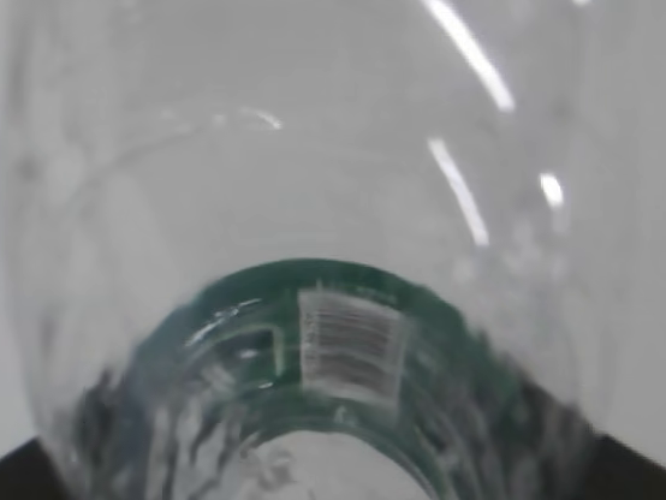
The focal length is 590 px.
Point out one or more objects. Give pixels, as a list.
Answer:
- bottle [293, 178]

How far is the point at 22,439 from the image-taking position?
37.0 cm

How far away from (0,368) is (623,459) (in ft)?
1.307

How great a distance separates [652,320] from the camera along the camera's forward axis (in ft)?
1.096

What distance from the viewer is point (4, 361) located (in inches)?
15.28

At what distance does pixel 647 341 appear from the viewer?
1.101 feet

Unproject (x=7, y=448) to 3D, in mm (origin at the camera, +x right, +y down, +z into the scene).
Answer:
(-194, 119, 355)

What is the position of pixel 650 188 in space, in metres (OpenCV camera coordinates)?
(0.175, -0.034, 0.331)

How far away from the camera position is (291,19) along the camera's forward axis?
0.364m

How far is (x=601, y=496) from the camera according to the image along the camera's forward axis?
67 mm

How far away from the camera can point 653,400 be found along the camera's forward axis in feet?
1.098

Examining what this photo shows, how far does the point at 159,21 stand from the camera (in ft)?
1.190
